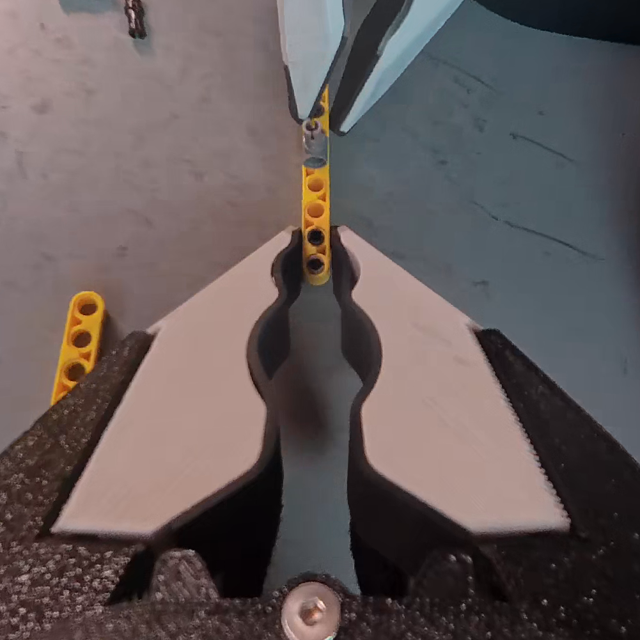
> Okay, pixel (256,424) versus pixel (62,52): which one's closer to the camera?
pixel (256,424)
> What distance is pixel (579,213) from the camera at, in m?
0.194m
> distance pixel (357,90) and pixel (579,213)
(Unit: m)
0.108m
> From where this photo was taken, how far away is pixel (175,34), in m?
0.157m
